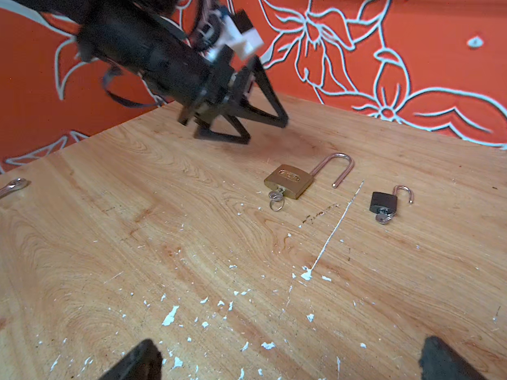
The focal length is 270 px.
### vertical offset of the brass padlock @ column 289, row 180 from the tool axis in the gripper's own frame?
down 79 mm

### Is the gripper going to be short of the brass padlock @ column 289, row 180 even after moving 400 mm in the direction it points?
no

